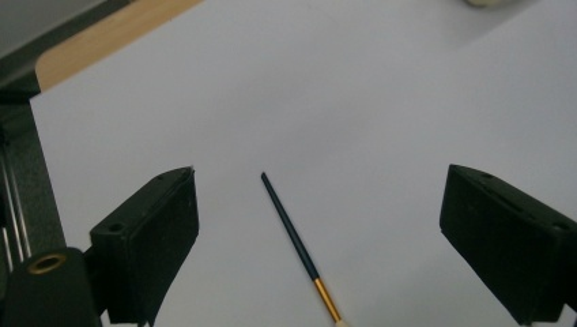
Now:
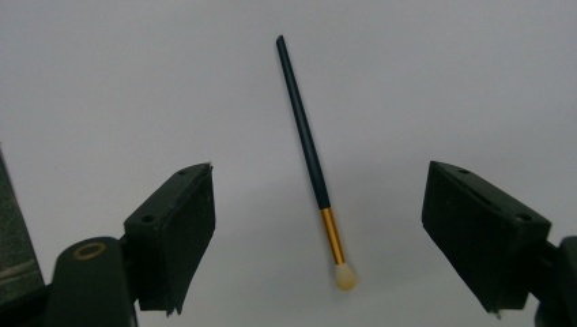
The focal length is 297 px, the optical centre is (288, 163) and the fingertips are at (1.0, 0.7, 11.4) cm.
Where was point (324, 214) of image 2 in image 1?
[316, 283]
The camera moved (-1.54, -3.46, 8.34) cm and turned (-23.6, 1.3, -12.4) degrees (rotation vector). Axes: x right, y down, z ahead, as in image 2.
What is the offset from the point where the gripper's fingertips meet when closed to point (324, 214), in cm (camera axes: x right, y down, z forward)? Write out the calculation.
Match in image 1: (316, 283)
Lens distortion: small
With the camera's turn undone = (316, 283) rotated by (23.6, -1.3, 12.4) degrees = (296, 158)
Shift in y = 158 − 214 = -56 px
Pixels from centre = 158 − 163 = -5 px
Depth = (focal length × move down − pixels from centre × move ahead) ÷ shift = (297 × (-3.46) − (-5) × 8.34) ÷ (-56) = (-1027.62 − (-41.7)) ÷ (-56) = -985.92 ÷ (-56) = 17.6 cm
Right of the camera = (x − centre x) × depth ÷ focal length = (324 − 288) × 17.6 ÷ 297 = 2.1 cm
Down from the camera = (y − centre y) × depth ÷ focal length = (214 − 163) × 17.6 ÷ 297 = 3.0 cm
From the fingertips = (right, down, depth) − fingertips = (2.1, 3.0, 17.6) − (1.0, 0.7, 11.4) = (1.1, 2.3, 6.2) cm
Between the fingers? no
